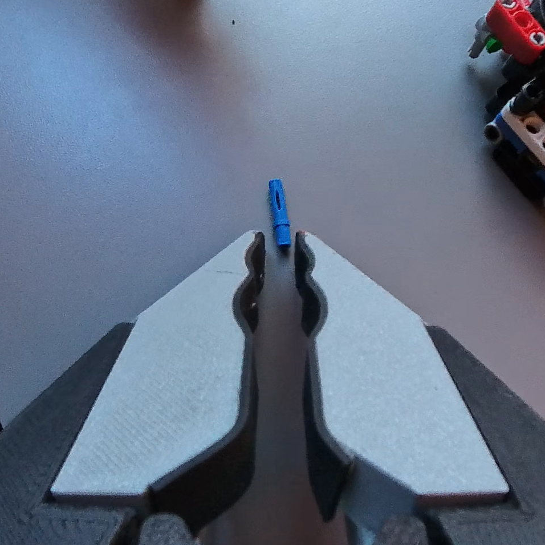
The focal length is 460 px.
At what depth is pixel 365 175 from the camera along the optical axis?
0.17 metres

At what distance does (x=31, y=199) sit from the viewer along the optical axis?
0.16 meters

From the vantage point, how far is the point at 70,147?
0.17 meters

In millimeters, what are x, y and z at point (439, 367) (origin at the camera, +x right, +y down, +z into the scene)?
(31, 18, 84)

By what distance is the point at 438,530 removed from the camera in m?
0.06

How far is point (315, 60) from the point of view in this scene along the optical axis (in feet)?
0.58

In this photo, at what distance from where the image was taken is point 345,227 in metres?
0.16

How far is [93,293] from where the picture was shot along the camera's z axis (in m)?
0.15

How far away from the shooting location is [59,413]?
76 mm

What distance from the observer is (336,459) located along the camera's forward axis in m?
0.07
